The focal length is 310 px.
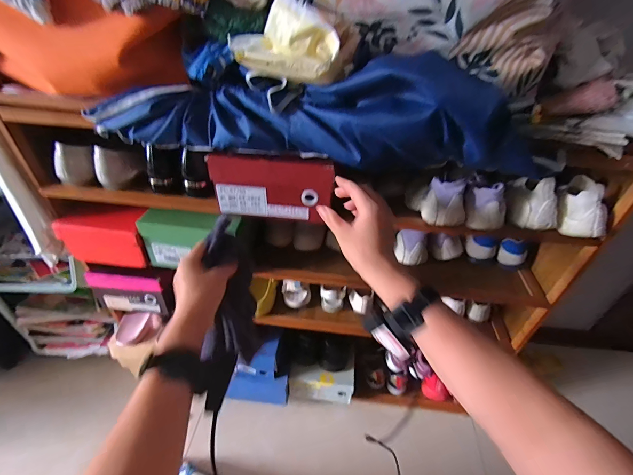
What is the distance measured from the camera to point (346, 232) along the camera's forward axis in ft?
1.321

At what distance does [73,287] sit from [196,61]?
67.8 centimetres

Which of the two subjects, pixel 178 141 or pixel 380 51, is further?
pixel 178 141

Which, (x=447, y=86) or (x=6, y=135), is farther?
(x=6, y=135)

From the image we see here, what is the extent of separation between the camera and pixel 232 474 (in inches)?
31.68

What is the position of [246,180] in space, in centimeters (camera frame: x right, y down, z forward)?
(-10.8, -8.8, 48.5)

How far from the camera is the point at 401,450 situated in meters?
0.793

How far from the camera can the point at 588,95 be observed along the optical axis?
0.422m

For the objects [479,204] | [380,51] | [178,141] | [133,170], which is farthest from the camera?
[133,170]

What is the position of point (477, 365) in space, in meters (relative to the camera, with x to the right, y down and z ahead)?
(0.164, 0.130, 0.317)

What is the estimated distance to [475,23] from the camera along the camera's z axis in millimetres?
368

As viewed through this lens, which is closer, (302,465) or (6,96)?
(6,96)

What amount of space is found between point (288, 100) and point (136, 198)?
0.366 metres

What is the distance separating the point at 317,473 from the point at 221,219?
0.804 metres

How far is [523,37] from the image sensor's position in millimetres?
377

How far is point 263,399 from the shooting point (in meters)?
0.891

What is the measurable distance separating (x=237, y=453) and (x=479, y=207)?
0.850 metres

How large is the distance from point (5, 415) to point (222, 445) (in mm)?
783

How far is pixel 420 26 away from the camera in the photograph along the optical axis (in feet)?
1.264

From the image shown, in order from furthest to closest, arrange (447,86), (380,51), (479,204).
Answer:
(479,204) → (380,51) → (447,86)

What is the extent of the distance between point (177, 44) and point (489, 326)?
867mm

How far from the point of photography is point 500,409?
0.301 m

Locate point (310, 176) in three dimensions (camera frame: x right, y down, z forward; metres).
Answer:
(-0.009, -0.092, 0.474)
